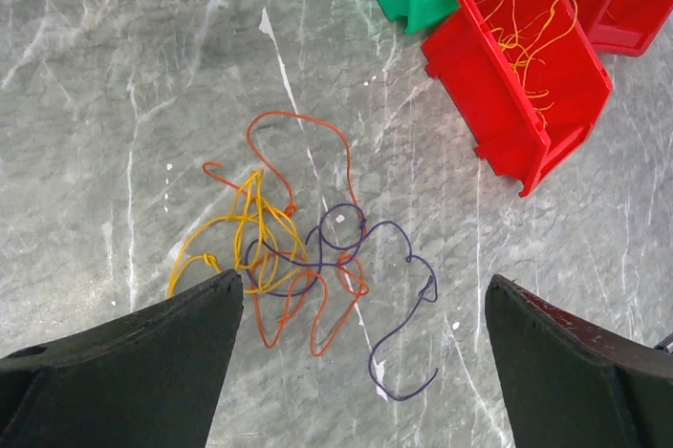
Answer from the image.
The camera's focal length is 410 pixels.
how far ahead along the gripper direction is the red bin at pixel <529, 128>
Give it in cm. Digits only.
19.9
In order to align with the red bin at pixel <529, 128>, should the arm translate left or right?
right
